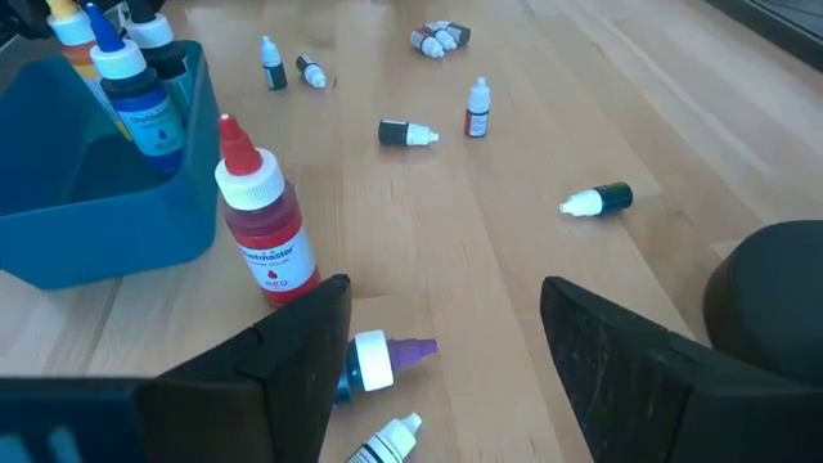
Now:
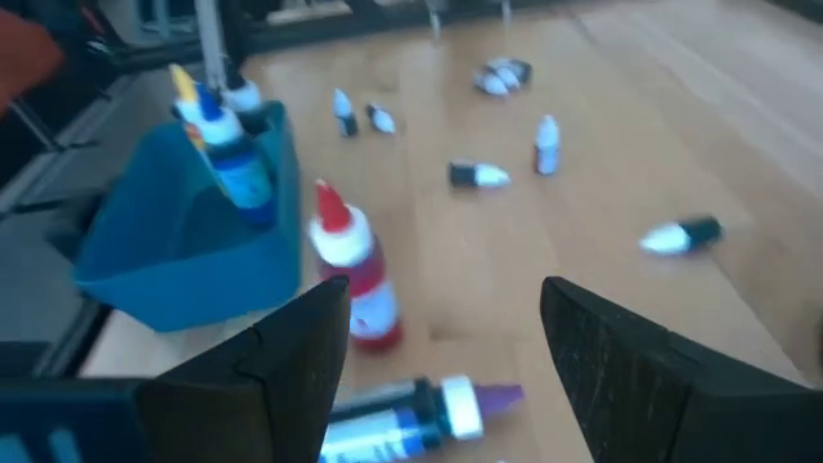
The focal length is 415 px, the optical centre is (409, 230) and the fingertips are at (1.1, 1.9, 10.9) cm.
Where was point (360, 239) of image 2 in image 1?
[269, 184]
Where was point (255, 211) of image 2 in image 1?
[164, 159]
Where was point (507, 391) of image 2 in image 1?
[420, 345]
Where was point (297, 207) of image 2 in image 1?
[214, 157]
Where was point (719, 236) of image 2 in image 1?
[630, 202]
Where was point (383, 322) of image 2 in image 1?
[298, 276]
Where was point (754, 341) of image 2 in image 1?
[652, 301]
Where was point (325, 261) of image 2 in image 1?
[231, 207]
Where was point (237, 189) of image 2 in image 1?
[143, 134]
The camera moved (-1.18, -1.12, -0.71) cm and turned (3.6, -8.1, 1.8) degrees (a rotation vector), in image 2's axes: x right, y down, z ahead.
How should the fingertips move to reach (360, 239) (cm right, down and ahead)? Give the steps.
In image 1: (269, 184)
Lens distortion: small
Without the rotation = (269, 184) rotated by (-3.6, 8.1, -1.8) degrees = (331, 215)
Parallax in x = 331 - 360 = -29 px
Pixels from centre = 331 - 409 = -78 px
Depth = (focal length × move right - pixels from centre × move ahead) / parallax = (415 × (-1.18) - (-78) × (-0.71)) / (-29) = (-489.7 - 55.38) / (-29) = -545.08 / (-29) = 18.8 cm
Right of the camera = (x - centre x) × depth / focal length = (360 - 409) × 18.8 / 415 = -2.2 cm
Down from the camera = (y - centre y) × depth / focal length = (239 - 230) × 18.8 / 415 = 0.4 cm
From the fingertips = (right, down, depth) - fingertips = (-2.2, 0.4, 18.8) - (1.1, 1.9, 10.9) = (-3.3, -1.5, 7.9) cm
Between the fingers? no
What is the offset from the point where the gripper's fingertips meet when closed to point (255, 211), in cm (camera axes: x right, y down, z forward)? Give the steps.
In image 1: (164, 159)
Lens distortion: small
Without the rotation = (164, 159) rotated by (-3.6, 8.1, -1.8) degrees = (237, 196)
Parallax in x = 237 - 255 = -18 px
Pixels from centre = 237 - 409 = -172 px
Depth = (focal length × move right - pixels from centre × move ahead) / parallax = (415 × (-1.18) - (-172) × (-0.71)) / (-18) = (-489.7 - 122.12) / (-18) = -611.82 / (-18) = 34.0 cm
Right of the camera = (x - centre x) × depth / focal length = (255 - 409) × 34.0 / 415 = -12.6 cm
Down from the camera = (y - centre y) × depth / focal length = (211 - 230) × 34.0 / 415 = -1.6 cm
From the fingertips = (right, down, depth) - fingertips = (-12.6, -1.6, 34.0) - (1.1, 1.9, 10.9) = (-13.7, -3.5, 23.1) cm
Between the fingers? no
